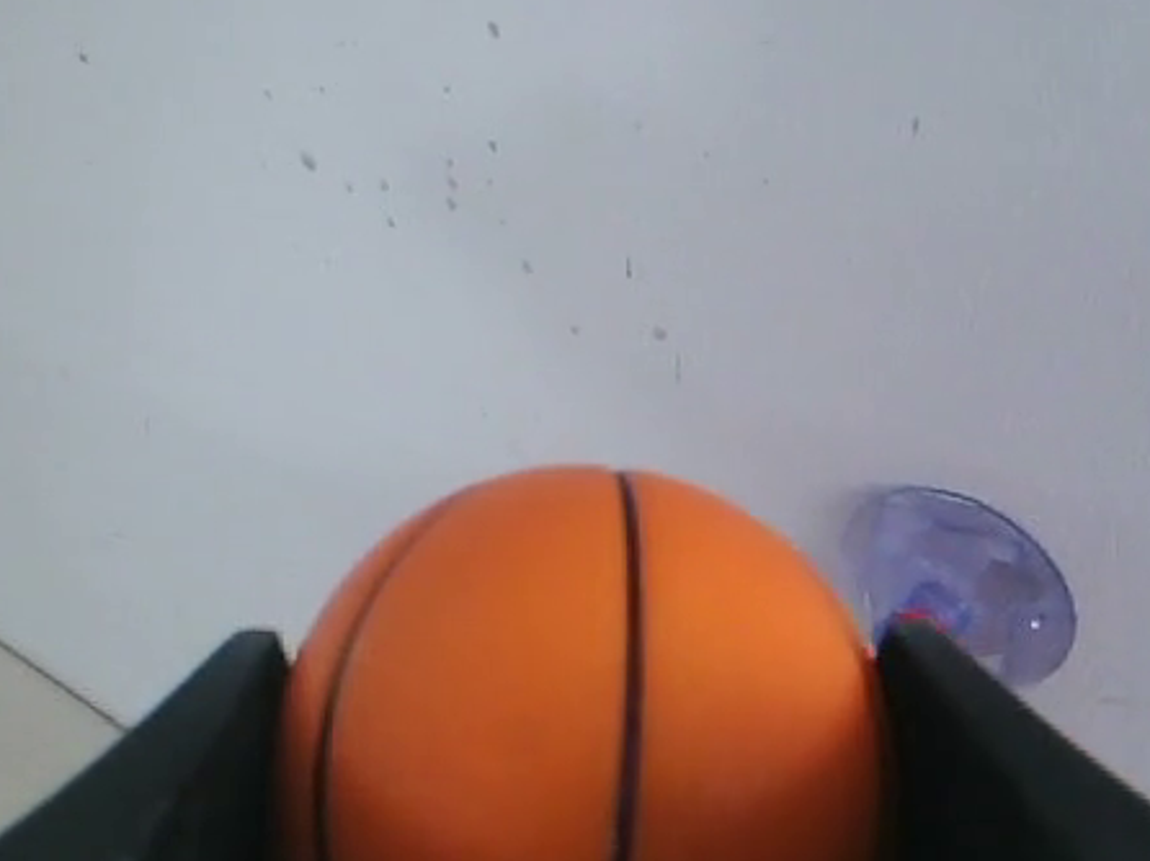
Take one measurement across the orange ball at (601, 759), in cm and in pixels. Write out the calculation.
Actual span ≈ 4.9 cm
Endpoints: (279, 759), (885, 759)
Apparent span = 885 − 279 = 606 px
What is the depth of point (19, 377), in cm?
39.3
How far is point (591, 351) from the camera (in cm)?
23.8
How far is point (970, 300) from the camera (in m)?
0.186
